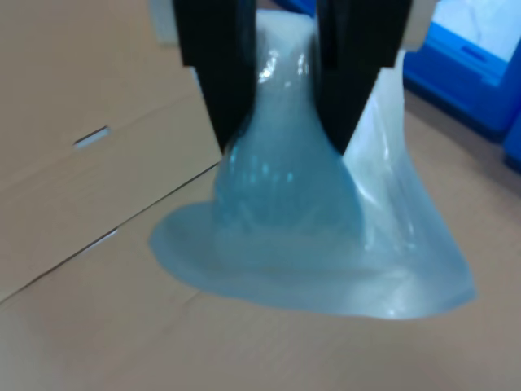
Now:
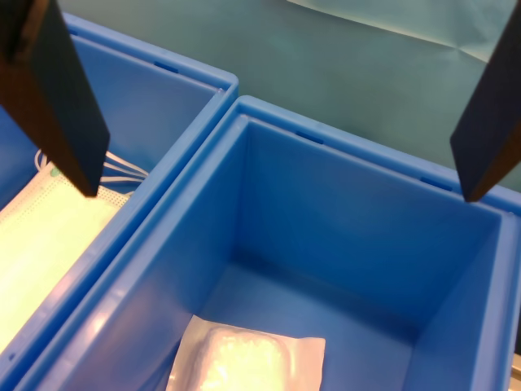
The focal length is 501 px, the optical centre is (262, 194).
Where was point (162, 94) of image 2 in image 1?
out of view
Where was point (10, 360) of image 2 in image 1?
out of view
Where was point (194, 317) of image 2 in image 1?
out of view
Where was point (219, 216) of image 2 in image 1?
out of view
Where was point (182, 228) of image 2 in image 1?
out of view
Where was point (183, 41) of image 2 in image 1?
out of view
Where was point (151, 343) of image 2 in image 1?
out of view
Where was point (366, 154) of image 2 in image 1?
out of view
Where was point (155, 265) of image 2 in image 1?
out of view
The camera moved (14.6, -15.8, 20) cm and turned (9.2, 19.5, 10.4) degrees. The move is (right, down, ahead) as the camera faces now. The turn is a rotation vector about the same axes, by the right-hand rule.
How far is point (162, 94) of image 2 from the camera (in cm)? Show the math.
Match in image 1: out of view, so can't triangulate
Estimated depth ~ 27.5 cm
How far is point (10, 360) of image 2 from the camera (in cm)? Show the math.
Match in image 1: out of view, so can't triangulate
Estimated depth ~ 16.3 cm
